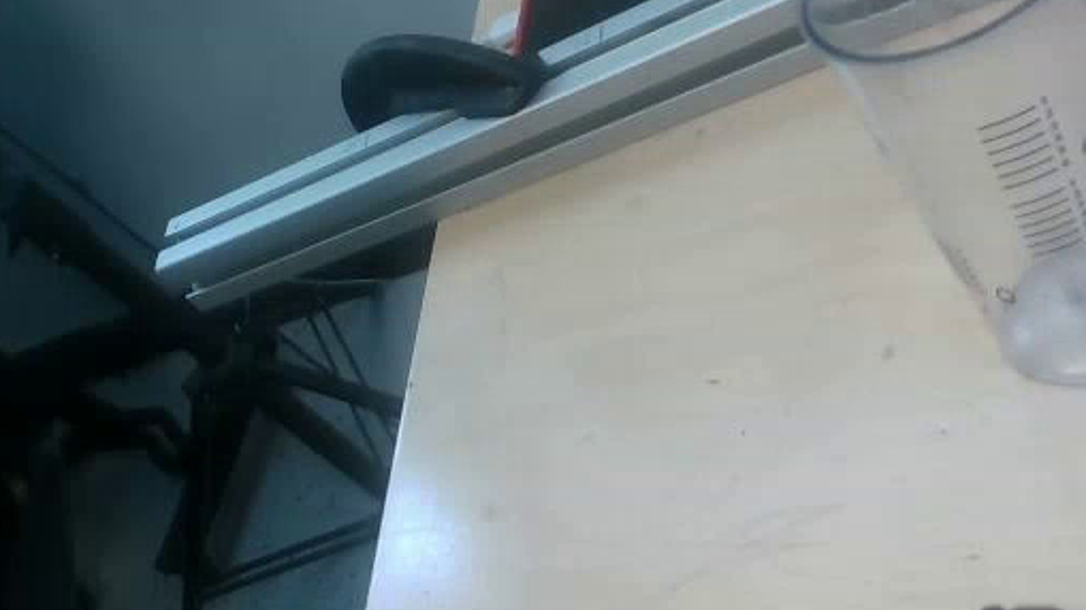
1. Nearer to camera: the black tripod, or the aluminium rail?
The aluminium rail
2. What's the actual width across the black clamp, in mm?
25 mm
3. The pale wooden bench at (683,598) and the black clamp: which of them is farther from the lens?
The black clamp
